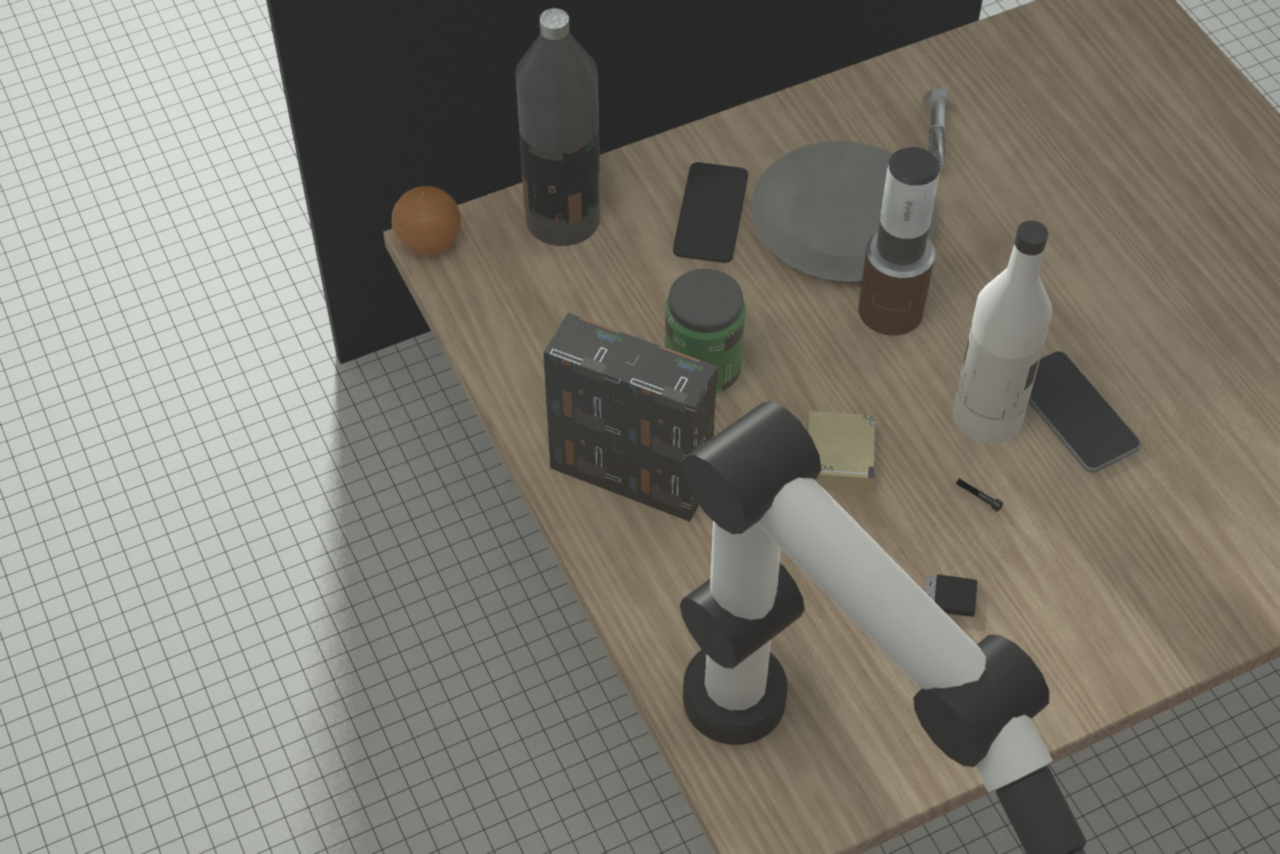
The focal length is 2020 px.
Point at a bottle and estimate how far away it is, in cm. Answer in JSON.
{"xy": [559, 135], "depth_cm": 217.4}
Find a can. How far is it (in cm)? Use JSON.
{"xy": [894, 291], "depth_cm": 218.1}
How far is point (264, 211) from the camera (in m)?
3.18
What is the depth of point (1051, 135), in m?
2.43
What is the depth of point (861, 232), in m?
2.33
